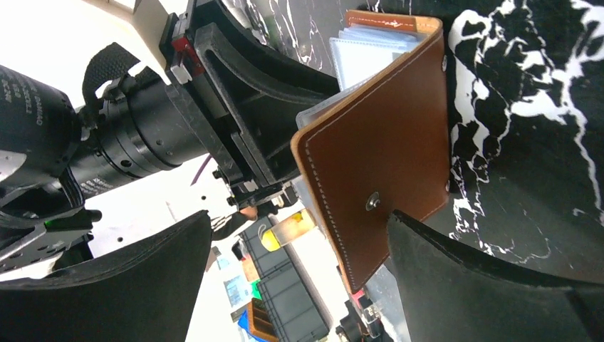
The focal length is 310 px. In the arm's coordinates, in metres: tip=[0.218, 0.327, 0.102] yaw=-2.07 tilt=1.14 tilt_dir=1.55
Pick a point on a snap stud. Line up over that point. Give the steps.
Snap stud: at (373, 201)
Spot straight below the gripper: (441, 137)
Error right in the image ~ 0.013 m, ignoring height (the point only appears left of the landing spot because of the viewpoint)
Error up in the image ~ 0.016 m, ignoring height (the point only appears below the landing spot because of the viewpoint)
Image right, in the arm's axes = (cos(yaw), sin(yaw)) = (cos(-2.07), sin(-2.07)) = (-0.479, -0.878)
Image up, in the arm's axes = (-sin(yaw), cos(yaw)) = (0.878, -0.479)
Move = error right * image right + error up * image up = 0.013 * (-0.479, -0.878) + 0.016 * (0.878, -0.479) = (0.008, -0.019) m
Target = tip + move = (0.218, 0.327) + (0.008, -0.019) = (0.226, 0.308) m
Length of the move = sqrt(0.008**2 + (-0.019)**2) = 0.021 m
Lined up before moving (within 0.02 m)? 0.021 >= 0.02, so no
